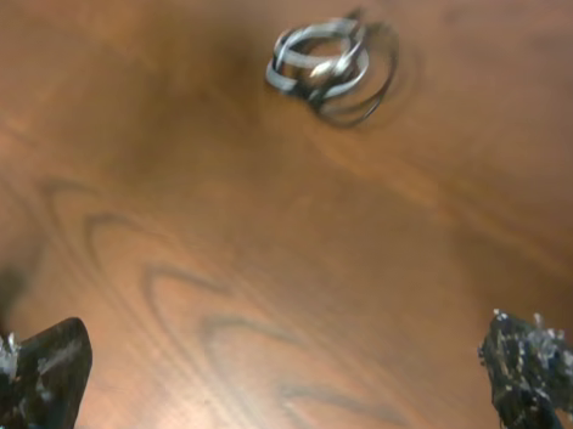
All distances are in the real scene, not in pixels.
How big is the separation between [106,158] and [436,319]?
17.08 inches

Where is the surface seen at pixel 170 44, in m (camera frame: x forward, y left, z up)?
(0.564, 0.167, 0.246)

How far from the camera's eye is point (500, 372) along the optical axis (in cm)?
9.0

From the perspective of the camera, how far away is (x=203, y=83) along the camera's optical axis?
0.52m

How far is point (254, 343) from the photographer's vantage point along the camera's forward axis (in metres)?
0.38

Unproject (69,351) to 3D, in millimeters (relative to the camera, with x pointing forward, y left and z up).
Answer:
(85, 47, -30)

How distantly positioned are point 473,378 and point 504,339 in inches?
11.26

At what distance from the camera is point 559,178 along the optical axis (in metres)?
0.38

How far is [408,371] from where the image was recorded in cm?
34.2

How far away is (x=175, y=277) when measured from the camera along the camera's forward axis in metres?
0.42

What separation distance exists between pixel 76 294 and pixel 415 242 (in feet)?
1.23

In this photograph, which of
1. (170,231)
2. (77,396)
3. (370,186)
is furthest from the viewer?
(170,231)

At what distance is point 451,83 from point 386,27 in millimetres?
116

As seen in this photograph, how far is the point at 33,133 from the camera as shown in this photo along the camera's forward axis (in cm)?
56.0

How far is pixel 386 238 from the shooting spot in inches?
15.35

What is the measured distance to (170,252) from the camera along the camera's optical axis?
438mm

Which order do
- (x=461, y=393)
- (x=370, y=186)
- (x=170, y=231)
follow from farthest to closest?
(x=170, y=231), (x=370, y=186), (x=461, y=393)

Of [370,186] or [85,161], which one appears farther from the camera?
[85,161]

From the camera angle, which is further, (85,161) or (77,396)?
(85,161)

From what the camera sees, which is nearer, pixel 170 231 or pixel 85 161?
pixel 170 231

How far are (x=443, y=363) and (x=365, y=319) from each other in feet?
0.24

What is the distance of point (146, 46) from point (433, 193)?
455 millimetres

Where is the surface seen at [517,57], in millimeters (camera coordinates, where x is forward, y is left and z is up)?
(431, -252, 171)
